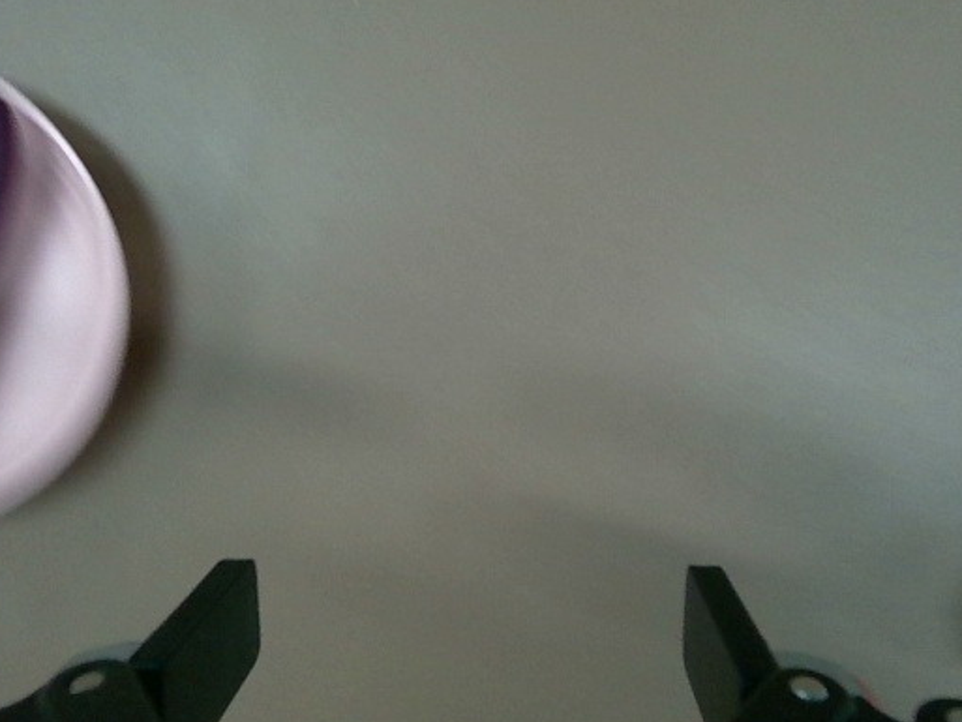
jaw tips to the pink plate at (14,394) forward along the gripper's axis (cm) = 15.4
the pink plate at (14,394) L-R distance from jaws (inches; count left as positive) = +8.3
